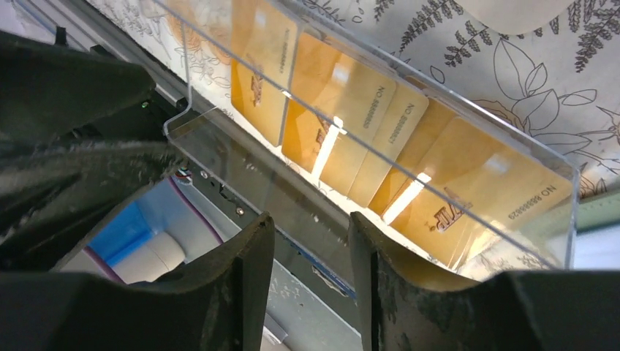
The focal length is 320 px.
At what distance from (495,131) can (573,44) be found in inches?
1.48

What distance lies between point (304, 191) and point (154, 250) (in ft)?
1.604

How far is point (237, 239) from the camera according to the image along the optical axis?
0.107 m

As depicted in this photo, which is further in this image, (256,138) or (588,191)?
(256,138)

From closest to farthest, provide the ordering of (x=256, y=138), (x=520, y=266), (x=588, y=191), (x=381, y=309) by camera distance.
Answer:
(x=381, y=309) < (x=588, y=191) < (x=520, y=266) < (x=256, y=138)

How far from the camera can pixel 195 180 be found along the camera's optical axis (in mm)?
381

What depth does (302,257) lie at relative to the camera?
1.055ft

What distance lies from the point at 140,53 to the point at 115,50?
0.146ft

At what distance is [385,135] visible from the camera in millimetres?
157

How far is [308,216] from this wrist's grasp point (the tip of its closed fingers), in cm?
12.9

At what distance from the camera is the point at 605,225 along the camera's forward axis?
0.439 ft

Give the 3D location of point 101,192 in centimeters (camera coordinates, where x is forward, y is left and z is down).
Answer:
(11.4, 7.7, 0.5)

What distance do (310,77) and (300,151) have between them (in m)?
0.052

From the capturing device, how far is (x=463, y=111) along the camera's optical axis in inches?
5.30

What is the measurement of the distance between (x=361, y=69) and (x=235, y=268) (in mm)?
105

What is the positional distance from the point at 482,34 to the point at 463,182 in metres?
0.064

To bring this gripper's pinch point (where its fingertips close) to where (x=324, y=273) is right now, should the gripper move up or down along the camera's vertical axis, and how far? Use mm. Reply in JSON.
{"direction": "down", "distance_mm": 76}

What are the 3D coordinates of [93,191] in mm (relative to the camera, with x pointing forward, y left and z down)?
(111, 78, 4)

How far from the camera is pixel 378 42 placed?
0.495ft

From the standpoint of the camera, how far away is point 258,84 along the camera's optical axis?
19.6cm

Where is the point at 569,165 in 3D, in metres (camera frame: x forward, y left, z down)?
(0.129, -0.106, -0.006)

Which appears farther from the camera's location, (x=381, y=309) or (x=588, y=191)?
(x=588, y=191)

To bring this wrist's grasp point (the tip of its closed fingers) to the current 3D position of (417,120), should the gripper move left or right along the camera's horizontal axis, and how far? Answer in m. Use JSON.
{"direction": "right", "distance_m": 0.048}

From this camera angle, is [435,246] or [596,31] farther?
[435,246]

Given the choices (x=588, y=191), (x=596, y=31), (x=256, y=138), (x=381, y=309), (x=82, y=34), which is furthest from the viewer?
(x=82, y=34)

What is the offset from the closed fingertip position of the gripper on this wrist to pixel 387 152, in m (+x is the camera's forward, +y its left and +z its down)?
(0.014, -0.039, -0.032)

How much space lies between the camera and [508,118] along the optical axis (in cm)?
13.5
